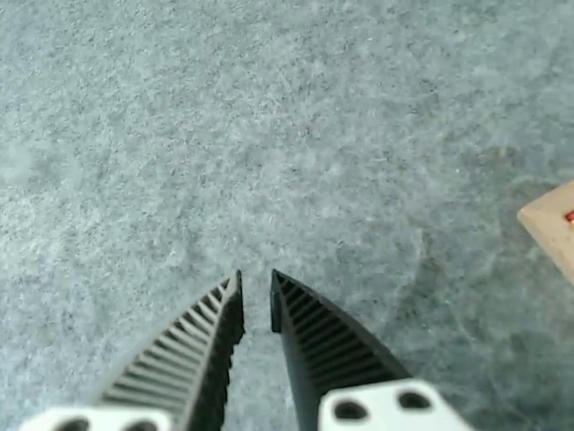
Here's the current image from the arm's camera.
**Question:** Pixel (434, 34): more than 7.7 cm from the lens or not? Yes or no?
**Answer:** yes

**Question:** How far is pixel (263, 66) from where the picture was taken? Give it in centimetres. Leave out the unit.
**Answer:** 20.4

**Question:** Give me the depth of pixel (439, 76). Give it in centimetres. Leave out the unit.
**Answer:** 17.9

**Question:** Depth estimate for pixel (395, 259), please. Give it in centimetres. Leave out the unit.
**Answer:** 16.0

